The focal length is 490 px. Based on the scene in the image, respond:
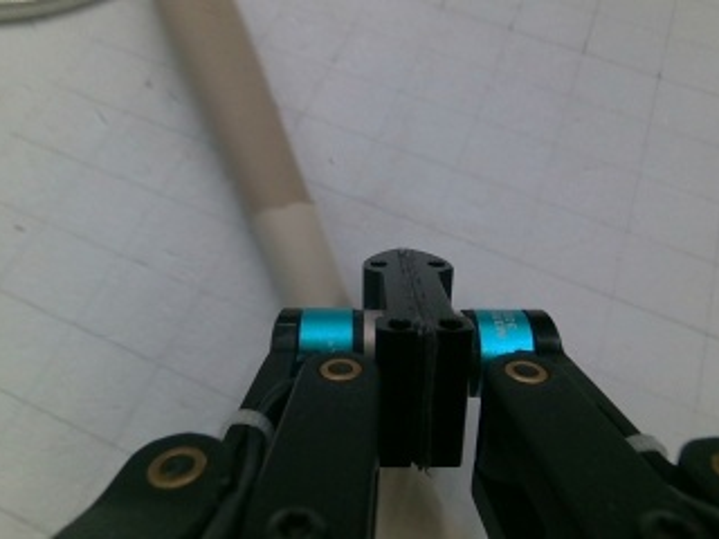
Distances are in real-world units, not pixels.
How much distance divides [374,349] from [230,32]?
123 mm

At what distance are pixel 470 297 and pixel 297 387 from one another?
6.8cm

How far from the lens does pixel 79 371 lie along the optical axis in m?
0.11

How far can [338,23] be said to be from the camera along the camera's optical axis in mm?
157

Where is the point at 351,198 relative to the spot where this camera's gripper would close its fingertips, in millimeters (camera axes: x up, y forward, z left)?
(27, 19, 11)

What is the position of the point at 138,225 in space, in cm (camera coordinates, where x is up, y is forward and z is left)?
(1.2, 12.8, 5.8)

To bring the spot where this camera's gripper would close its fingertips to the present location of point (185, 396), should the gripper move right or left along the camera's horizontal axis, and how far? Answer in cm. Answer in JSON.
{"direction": "left", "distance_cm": 4.9}

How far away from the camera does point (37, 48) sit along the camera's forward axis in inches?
5.90

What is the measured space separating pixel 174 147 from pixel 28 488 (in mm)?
90

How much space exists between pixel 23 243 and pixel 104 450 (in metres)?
0.06

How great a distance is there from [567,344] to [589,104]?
0.252 feet

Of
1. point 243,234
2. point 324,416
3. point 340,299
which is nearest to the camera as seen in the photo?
point 324,416

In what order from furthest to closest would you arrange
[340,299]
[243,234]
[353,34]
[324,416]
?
[353,34], [243,234], [340,299], [324,416]

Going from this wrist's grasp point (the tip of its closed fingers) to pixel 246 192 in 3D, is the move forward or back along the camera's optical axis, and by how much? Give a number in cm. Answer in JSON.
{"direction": "forward", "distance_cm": 1.8}

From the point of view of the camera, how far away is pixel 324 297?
103 millimetres

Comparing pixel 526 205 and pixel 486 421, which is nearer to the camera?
pixel 486 421

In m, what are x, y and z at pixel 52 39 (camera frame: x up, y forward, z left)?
(0.072, 0.151, 0.096)

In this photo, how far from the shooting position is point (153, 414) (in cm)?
11.0

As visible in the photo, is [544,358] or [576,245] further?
[576,245]

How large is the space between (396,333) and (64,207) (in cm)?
10.4

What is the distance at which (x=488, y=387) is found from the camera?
2.73 inches

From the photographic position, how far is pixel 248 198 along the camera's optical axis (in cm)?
13.1

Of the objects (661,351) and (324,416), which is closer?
(324,416)

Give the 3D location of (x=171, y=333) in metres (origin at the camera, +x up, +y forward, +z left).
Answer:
(-0.015, 0.117, 0.045)

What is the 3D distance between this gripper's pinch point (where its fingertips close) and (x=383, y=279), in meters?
0.02

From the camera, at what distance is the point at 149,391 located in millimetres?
112

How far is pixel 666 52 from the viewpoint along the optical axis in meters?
0.16
